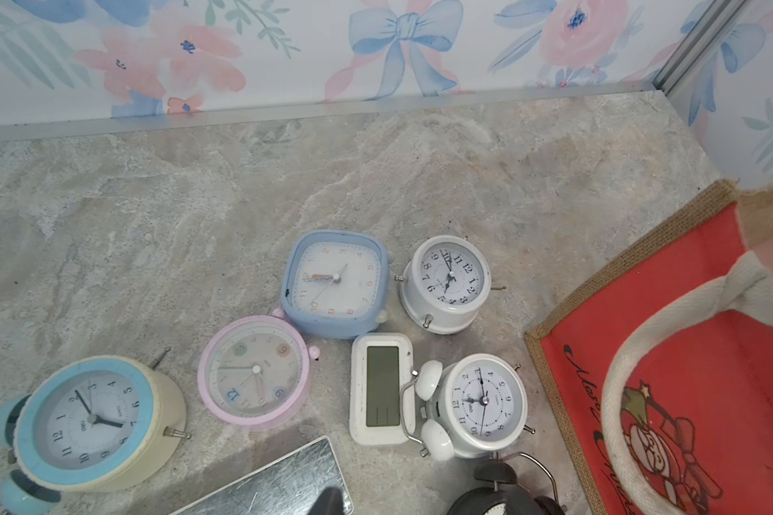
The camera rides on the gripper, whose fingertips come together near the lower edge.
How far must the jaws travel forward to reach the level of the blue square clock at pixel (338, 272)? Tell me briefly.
Approximately 26.3cm.
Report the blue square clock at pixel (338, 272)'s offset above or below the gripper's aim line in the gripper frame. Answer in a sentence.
Shift 6.7cm down.
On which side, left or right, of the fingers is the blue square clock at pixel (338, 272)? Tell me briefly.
Looks like left.
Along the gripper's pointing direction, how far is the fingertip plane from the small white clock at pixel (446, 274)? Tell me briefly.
About 28.2cm, forward only.
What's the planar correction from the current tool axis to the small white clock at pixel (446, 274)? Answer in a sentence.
Go 1.4cm right and 7.9cm down.
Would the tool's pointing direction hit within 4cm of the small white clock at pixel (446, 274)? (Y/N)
N
